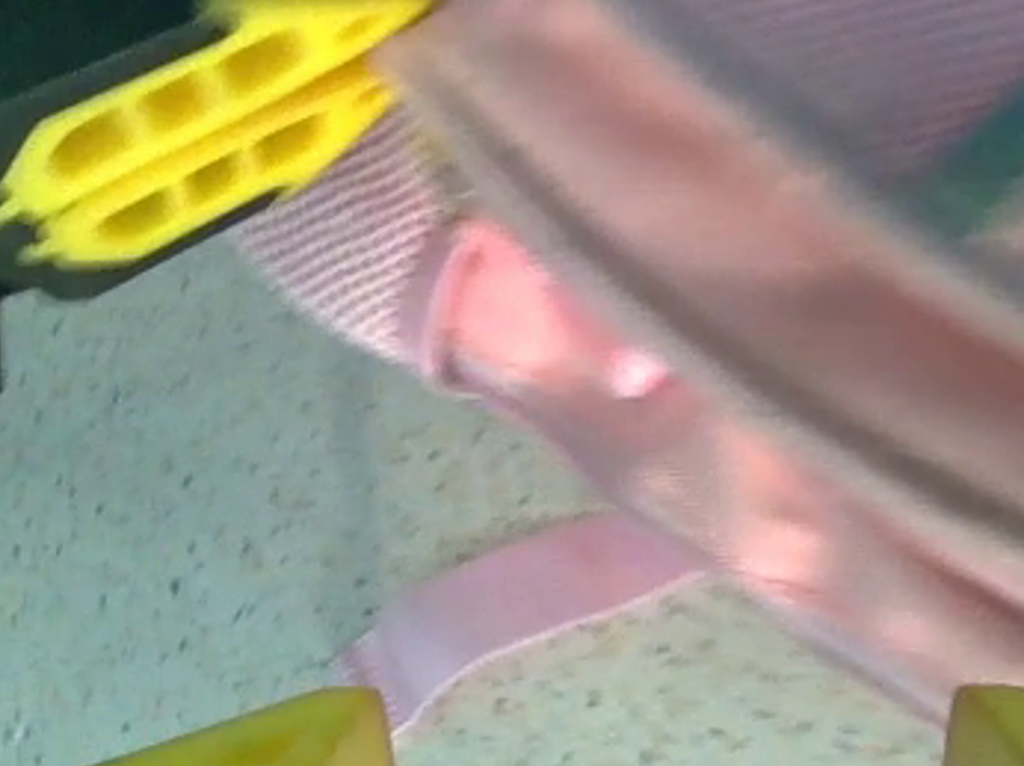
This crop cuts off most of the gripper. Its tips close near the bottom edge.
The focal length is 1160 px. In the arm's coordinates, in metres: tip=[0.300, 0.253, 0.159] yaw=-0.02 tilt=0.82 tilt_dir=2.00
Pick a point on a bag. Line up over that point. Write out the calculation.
Bag: at (1010, 28)
Going straight down, the gripper lands at: (905, 695)
Offset right in the picture ≈ 0.026 m
Offset up in the picture ≈ 0.081 m
Picture right, in the arm's axes = (cos(yaw), sin(yaw)) = (cos(-0.02), sin(-0.02)) = (1.000, -0.020)
Picture up, in the arm's axes = (-sin(yaw), cos(yaw)) = (0.020, 1.000)
Move = offset right × picture right + offset up × picture up = 0.026 × (1.000, -0.020) + 0.081 × (0.020, 1.000) = (0.028, 0.080) m
Target = tip + move = (0.300, 0.253) + (0.028, 0.080) = (0.328, 0.333) m
Length of the move = √(0.028² + 0.080²) = 0.085 m
Lined up before moving (within 0.02 m)? 0.085 ≥ 0.02, so no
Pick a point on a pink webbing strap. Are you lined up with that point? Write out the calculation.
Pink webbing strap: at (581, 572)
Going straight down, the gripper lands at: (905, 695)
Offset right in the picture ≈ -0.086 m
Offset up in the picture ≈ 0.021 m
Picture right, in the arm's axes = (cos(yaw), sin(yaw)) = (cos(-0.02), sin(-0.02)) = (1.000, -0.020)
Picture up, in the arm's axes = (-sin(yaw), cos(yaw)) = (0.020, 1.000)
Move = offset right × picture right + offset up × picture up = -0.086 × (1.000, -0.020) + 0.021 × (0.020, 1.000) = (-0.086, 0.023) m
Target = tip + move = (0.300, 0.253) + (-0.086, 0.023) = (0.214, 0.276) m
Length of the move = √((-0.086)² + 0.023²) = 0.089 m
Lined up (within 0.02 m)? 0.089 ≥ 0.02, so no
